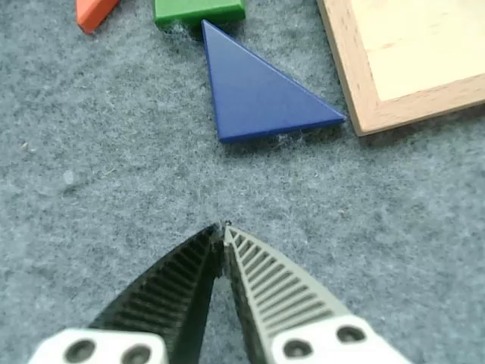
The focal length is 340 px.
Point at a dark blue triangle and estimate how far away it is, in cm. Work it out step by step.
Position in the image: (258, 95)
Opposite edges: (225, 141), (275, 68)
Apparent span = √((275 - 225)² + (141 - 68)²) = 88 px
Actual span ≈ 3.3 cm
Depth = focal length × actual span / apparent span = 340 × 3.3 / 88 = 12.8 cm
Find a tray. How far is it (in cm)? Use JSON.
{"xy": [355, 76], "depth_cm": 12.4}
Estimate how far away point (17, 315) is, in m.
0.141
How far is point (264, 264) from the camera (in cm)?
10.2
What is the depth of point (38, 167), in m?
0.143
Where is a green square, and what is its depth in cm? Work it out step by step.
Position in the image: (198, 11)
Opposite edges: (154, 14), (245, 14)
Apparent span = 245 - 154 = 91 px
Actual span ≈ 3.4 cm
Depth = focal length × actual span / apparent span = 340 × 3.4 / 91 = 12.7 cm
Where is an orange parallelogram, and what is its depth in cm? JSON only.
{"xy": [93, 11], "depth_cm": 13.6}
